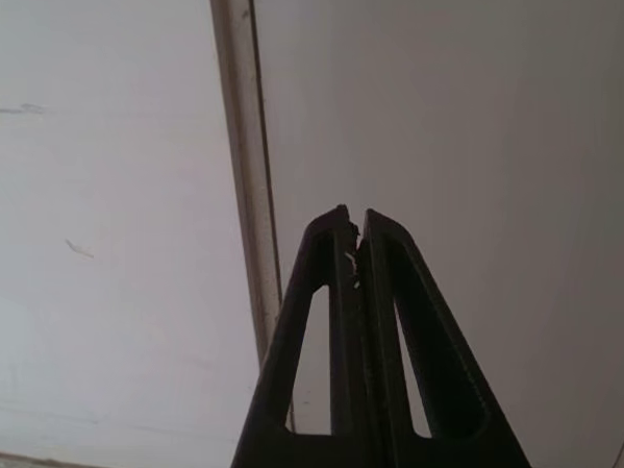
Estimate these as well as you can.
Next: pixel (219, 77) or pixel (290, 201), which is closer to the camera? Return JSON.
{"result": "pixel (219, 77)"}

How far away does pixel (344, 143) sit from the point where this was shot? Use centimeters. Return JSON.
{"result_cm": 73.5}

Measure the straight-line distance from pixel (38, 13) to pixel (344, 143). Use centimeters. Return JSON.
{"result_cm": 33.2}

